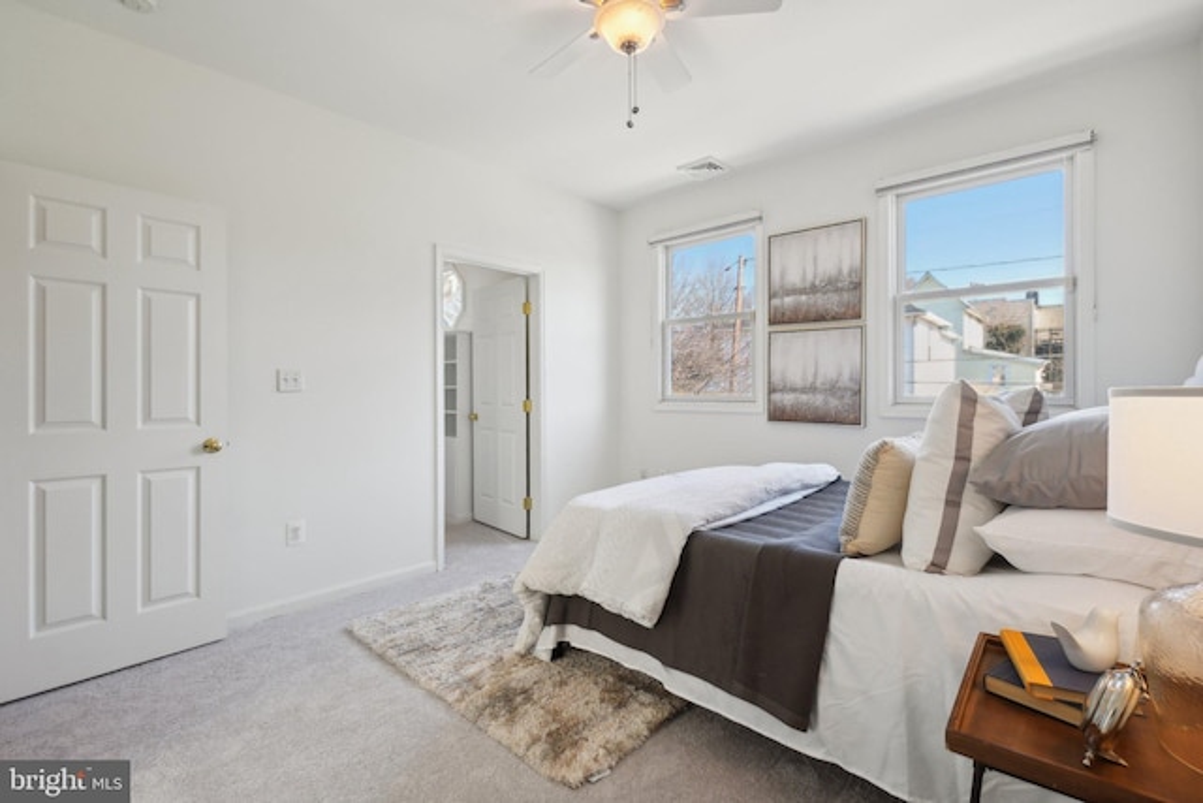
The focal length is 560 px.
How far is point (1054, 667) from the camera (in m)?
1.052
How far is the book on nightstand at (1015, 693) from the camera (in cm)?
102.5
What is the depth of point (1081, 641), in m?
1.052
